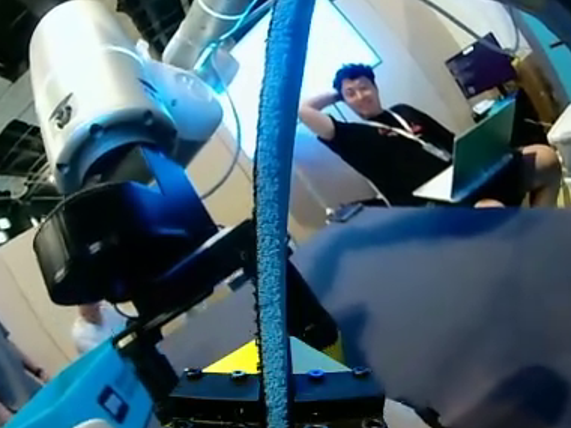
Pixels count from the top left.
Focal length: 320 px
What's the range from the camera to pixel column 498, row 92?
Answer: roughly 1914 mm
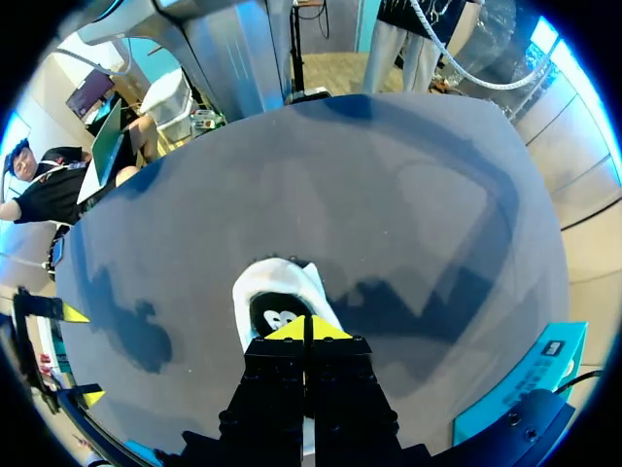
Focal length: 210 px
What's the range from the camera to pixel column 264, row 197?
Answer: roughly 285 mm
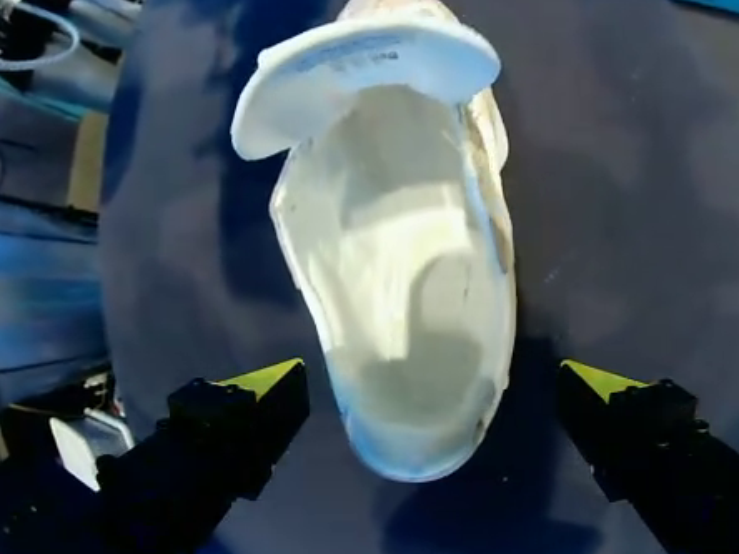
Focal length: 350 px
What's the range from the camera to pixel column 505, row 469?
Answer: roughly 214 mm
